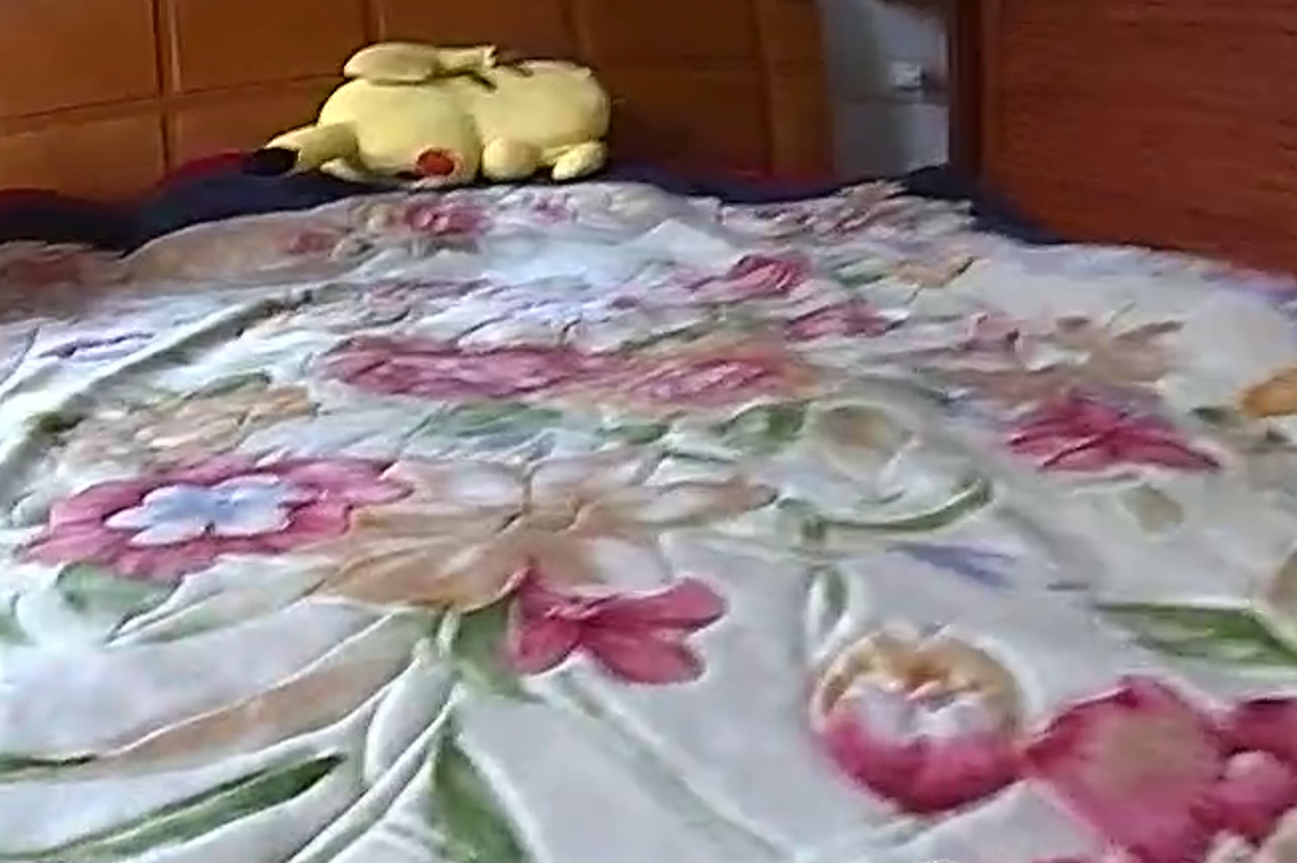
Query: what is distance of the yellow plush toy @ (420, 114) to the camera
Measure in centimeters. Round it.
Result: 158 cm.
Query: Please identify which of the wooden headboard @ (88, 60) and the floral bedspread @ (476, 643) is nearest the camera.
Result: The floral bedspread.
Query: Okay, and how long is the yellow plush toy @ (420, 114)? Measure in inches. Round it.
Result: 16 in.
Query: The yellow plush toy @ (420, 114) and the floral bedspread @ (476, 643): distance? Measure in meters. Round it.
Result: 1.26 m.
